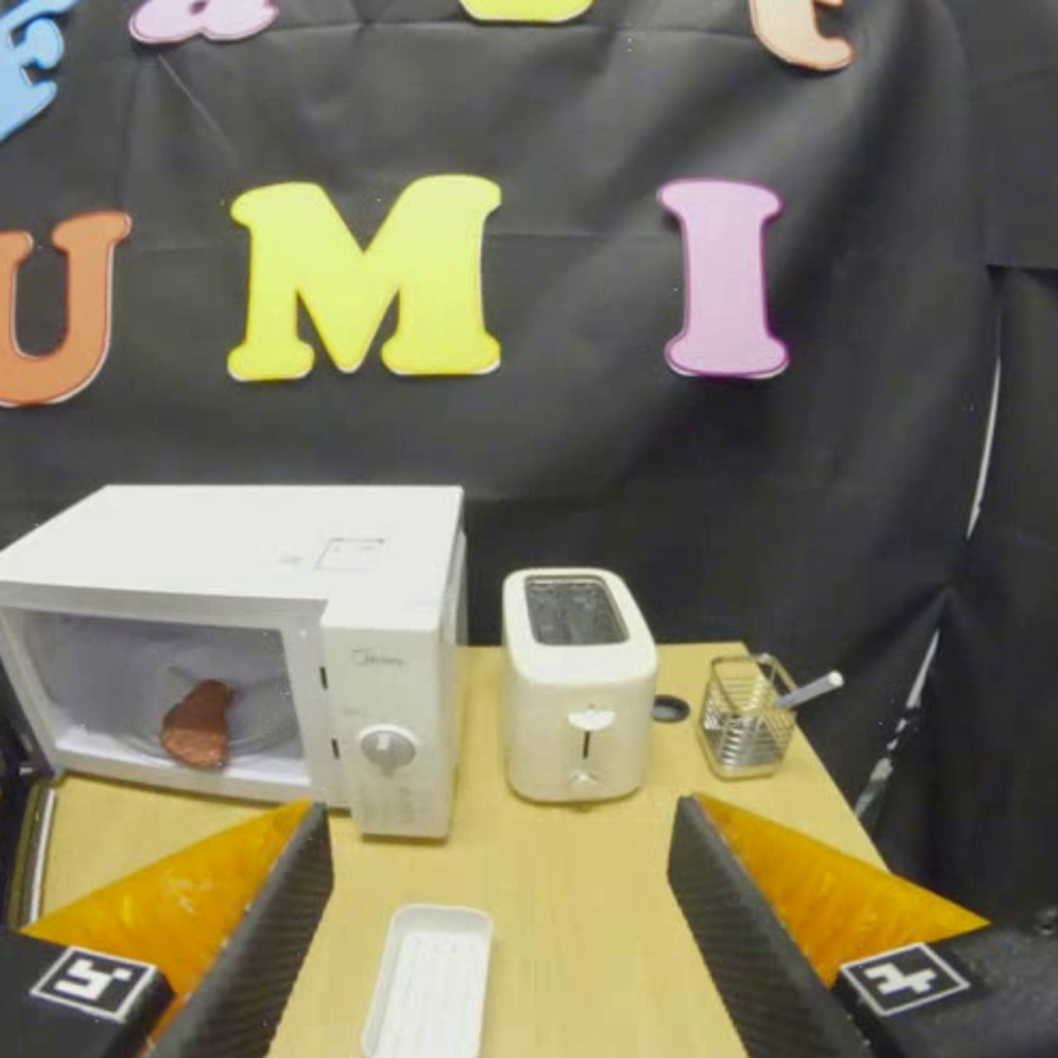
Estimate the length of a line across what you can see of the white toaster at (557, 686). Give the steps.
Actual size ≈ 12.0 cm
Edges: (505, 686), (655, 686)
Apparent size = 655 − 505 = 150 px
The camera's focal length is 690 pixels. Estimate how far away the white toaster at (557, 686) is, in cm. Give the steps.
Depth = focal length × actual size ÷ apparent size = 690 × 12.0 ÷ 150 = 55.2 cm
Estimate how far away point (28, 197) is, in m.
0.735
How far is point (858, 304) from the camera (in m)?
0.784
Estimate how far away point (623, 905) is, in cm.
45.1
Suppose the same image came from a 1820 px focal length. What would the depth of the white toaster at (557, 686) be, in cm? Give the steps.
Depth = focal length × actual size ÷ apparent size = 1820 × 12.0 ÷ 150 = 145.6 cm
